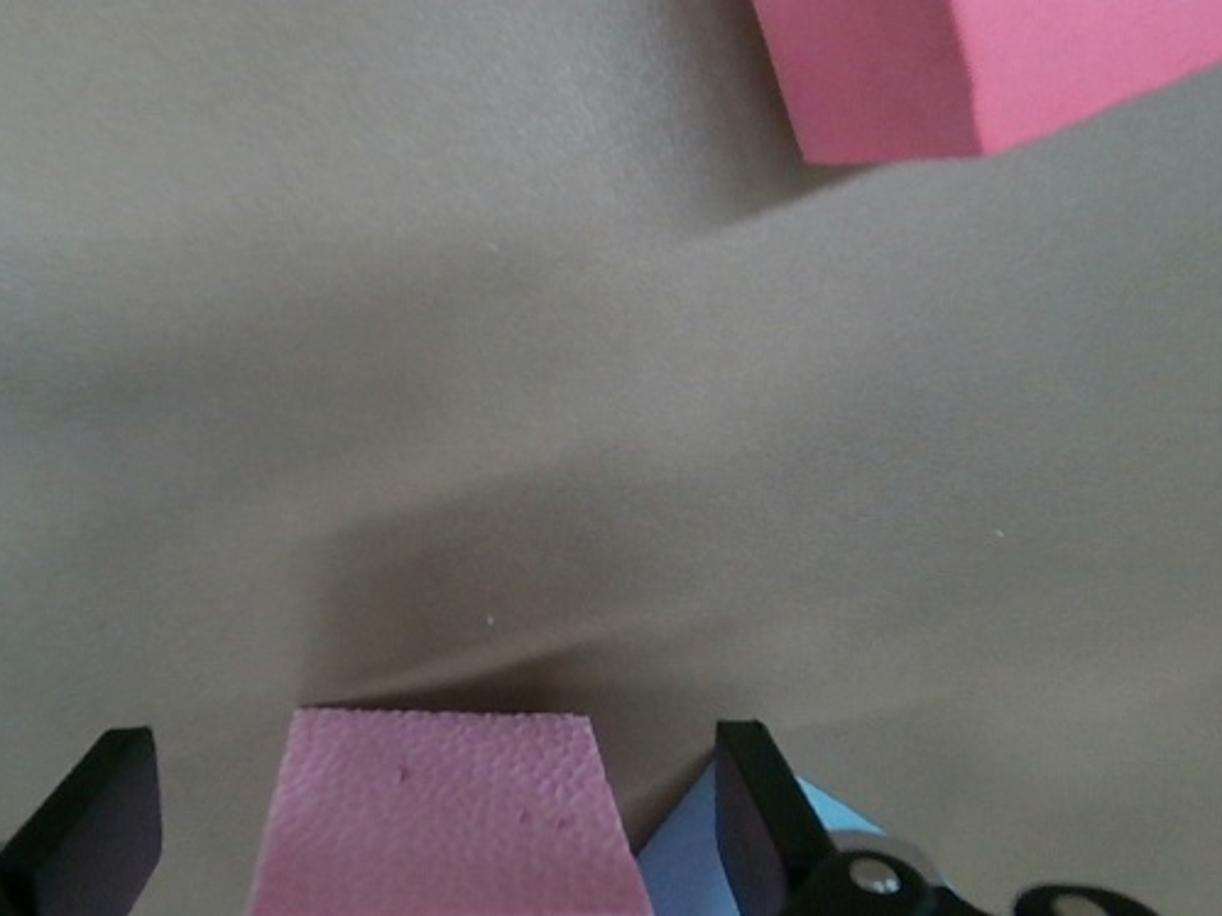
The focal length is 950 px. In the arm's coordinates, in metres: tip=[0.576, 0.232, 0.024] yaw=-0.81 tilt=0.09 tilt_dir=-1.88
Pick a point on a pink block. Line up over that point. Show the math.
Pink block: at (437, 846)
Where the gripper would land: (439, 666)
Offset right in the picture ≈ 0.000 m
Offset up in the picture ≈ -0.013 m
Picture right, in the arm's axes = (cos(yaw), sin(yaw)) = (cos(-0.81), sin(-0.81)) = (0.689, -0.724)
Picture up, in the arm's axes = (-sin(yaw), cos(yaw)) = (0.724, 0.689)
Move = offset right * picture right + offset up * picture up = 0.000 * (0.689, -0.724) + (-0.013) * (0.724, 0.689) = (-0.009, -0.009) m
New position = tip + move = (0.576, 0.232) + (-0.009, -0.009) = (0.567, 0.223) m
Length of the move = sqrt((-0.009)^2 + (-0.009)^2) = 0.013 m
Already lined up (within 0.02 m)? 0.013 < 0.02, so yes
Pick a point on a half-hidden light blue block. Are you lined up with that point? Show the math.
Half-hidden light blue block: at (682, 870)
Where the gripper would land: (439, 666)
Offset right in the picture ≈ 0.047 m
Offset up in the picture ≈ -0.039 m
Picture right, in the arm's axes = (cos(yaw), sin(yaw)) = (cos(-0.81), sin(-0.81)) = (0.689, -0.724)
Picture up, in the arm's axes = (-sin(yaw), cos(yaw)) = (0.724, 0.689)
Move = offset right * picture right + offset up * picture up = 0.047 * (0.689, -0.724) + (-0.039) * (0.724, 0.689) = (0.004, -0.061) m
New position = tip + move = (0.576, 0.232) + (0.004, -0.061) = (0.580, 0.171) m
Length of the move = sqrt(0.004^2 + (-0.061)^2) = 0.061 m
Lined up (within 0.02 m)? 0.061 >= 0.02, so no
